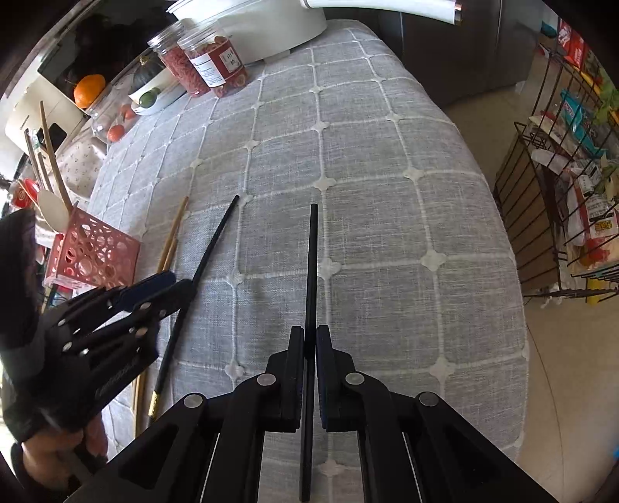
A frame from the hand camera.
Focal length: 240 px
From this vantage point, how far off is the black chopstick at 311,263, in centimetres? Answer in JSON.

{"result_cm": 14.4}

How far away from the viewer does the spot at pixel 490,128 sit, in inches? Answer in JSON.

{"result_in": 17.7}

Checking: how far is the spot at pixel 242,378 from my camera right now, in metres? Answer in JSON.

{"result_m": 0.155}

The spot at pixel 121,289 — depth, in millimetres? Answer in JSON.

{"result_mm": 144}

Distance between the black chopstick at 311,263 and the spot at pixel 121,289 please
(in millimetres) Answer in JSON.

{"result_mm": 151}

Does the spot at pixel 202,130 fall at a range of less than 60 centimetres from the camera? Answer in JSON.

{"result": true}

